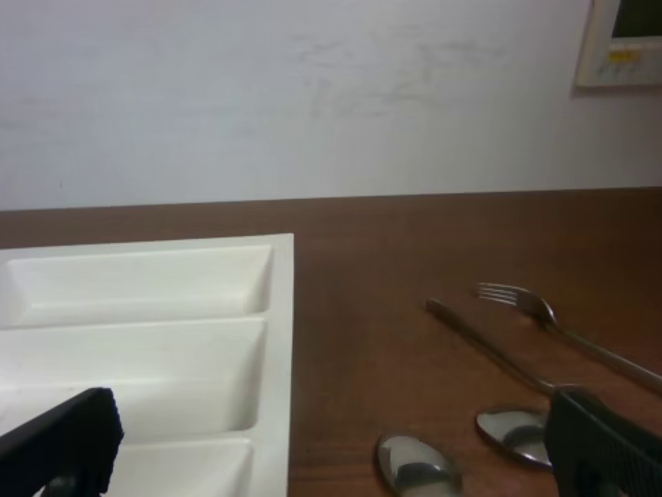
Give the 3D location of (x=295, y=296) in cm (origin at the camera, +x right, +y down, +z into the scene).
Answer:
(-3.3, 4.5, 42.4)

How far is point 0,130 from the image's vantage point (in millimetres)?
574

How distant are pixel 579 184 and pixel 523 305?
1.018 ft

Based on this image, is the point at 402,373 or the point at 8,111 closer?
the point at 402,373

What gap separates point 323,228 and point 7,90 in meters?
0.432

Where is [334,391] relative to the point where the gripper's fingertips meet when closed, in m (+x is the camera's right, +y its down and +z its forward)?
(0.004, 0.068, 0.226)

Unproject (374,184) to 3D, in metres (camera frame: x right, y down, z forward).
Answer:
(0.060, -0.088, 0.615)

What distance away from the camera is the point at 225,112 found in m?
0.567

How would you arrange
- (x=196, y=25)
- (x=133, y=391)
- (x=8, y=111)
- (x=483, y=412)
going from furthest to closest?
(x=8, y=111) > (x=196, y=25) > (x=133, y=391) > (x=483, y=412)

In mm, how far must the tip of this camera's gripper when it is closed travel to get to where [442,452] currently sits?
217

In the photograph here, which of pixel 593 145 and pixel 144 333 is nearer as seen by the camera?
pixel 144 333

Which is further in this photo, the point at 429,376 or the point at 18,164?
the point at 18,164

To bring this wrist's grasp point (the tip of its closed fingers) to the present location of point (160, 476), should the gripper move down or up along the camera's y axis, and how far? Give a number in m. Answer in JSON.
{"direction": "down", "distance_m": 0.086}

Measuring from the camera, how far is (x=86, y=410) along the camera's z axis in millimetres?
83

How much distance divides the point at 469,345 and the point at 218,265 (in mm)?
227

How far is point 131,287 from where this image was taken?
0.412 metres

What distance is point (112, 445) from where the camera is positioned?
3.65 inches

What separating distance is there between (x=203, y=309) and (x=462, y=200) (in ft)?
1.217

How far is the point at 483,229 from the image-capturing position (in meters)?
0.529

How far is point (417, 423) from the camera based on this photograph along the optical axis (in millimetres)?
297

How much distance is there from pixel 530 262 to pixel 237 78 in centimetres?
40.0

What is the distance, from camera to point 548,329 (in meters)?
0.374

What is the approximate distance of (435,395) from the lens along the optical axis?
316 millimetres

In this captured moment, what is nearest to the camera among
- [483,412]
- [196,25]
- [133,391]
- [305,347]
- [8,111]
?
[483,412]

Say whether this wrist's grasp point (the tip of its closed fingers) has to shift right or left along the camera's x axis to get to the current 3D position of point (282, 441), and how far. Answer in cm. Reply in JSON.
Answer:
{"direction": "left", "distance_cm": 2.3}

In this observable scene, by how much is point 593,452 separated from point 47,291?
0.452 m

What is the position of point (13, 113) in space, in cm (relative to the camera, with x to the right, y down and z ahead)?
(-40.8, -17.3, 56.4)
